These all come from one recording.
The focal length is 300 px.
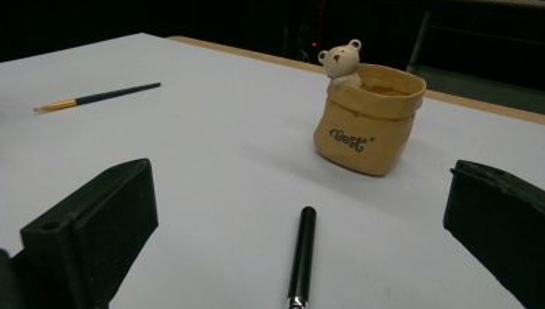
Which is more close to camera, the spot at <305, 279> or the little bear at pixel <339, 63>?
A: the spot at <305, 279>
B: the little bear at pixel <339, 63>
A
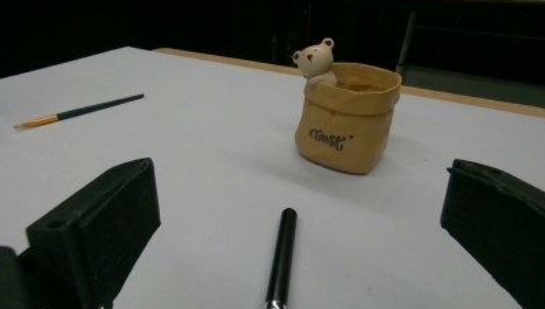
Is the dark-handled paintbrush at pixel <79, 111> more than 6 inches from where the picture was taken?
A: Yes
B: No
A
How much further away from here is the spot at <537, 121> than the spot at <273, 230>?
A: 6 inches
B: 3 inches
A
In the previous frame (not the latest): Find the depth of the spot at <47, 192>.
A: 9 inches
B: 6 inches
A
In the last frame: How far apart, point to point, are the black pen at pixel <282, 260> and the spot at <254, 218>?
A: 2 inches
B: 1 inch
A
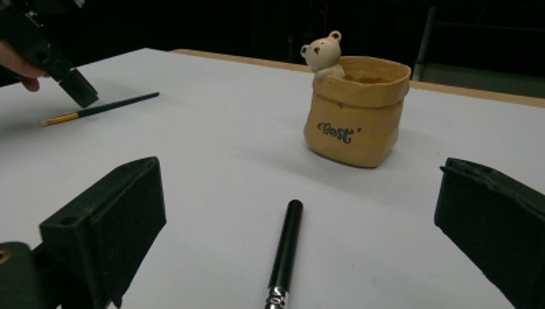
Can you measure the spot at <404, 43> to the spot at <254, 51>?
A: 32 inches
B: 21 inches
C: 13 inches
A
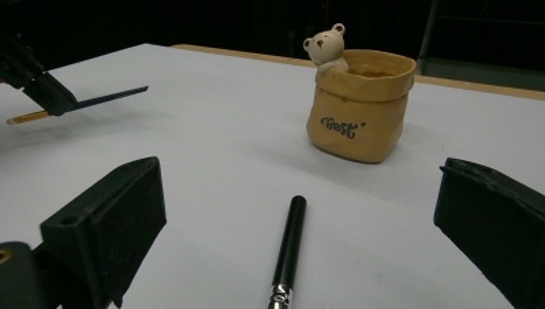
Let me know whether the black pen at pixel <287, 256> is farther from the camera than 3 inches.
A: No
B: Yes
B
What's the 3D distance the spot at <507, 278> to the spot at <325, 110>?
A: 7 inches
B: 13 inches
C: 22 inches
A
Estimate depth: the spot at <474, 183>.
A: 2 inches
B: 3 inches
B
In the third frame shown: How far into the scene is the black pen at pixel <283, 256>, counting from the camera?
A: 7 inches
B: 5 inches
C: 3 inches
A
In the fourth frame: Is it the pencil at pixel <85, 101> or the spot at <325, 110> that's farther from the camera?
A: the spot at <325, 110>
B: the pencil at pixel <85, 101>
B
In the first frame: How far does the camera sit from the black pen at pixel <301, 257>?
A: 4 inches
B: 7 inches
B
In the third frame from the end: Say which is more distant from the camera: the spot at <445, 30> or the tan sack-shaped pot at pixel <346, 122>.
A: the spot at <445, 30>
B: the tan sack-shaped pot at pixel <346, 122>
A
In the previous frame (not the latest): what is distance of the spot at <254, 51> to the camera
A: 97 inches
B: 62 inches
B
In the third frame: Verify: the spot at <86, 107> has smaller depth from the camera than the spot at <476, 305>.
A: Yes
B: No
B
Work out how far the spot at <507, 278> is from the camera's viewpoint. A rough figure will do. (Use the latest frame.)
3 inches
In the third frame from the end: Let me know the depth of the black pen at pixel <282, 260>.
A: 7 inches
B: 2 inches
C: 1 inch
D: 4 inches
A
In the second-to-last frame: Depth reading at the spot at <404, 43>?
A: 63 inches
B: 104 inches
A
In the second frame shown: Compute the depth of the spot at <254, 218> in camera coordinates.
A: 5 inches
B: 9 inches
B
